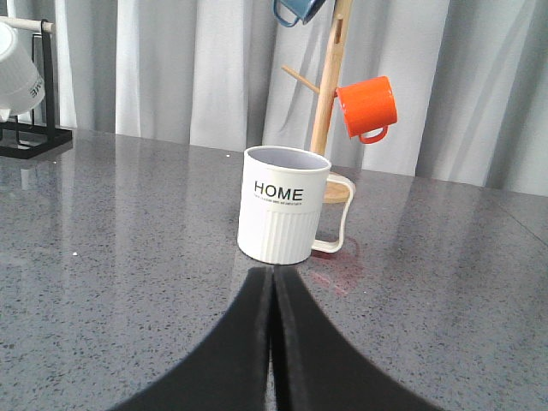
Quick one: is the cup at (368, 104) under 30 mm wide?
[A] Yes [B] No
B

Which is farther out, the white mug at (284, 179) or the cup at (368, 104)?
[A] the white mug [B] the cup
B

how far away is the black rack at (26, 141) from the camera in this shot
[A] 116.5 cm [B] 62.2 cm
B

